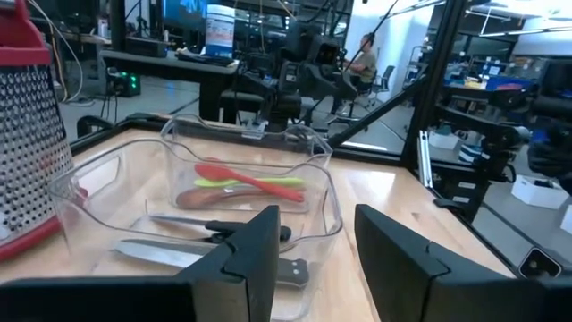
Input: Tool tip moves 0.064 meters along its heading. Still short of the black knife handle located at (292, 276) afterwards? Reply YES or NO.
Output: YES
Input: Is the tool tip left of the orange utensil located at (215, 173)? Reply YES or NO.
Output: NO
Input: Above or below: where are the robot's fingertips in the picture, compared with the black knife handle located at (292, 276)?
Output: above
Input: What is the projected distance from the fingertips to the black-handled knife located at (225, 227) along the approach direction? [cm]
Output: 21.1 centimeters
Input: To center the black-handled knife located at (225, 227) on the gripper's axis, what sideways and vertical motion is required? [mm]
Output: left: 88 millimeters, down: 139 millimeters
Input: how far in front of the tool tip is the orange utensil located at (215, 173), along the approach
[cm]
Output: 35.3 centimeters
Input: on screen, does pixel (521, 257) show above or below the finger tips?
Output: below
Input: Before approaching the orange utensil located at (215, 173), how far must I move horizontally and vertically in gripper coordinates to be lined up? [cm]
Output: left: 13.2 centimeters, down: 12.3 centimeters
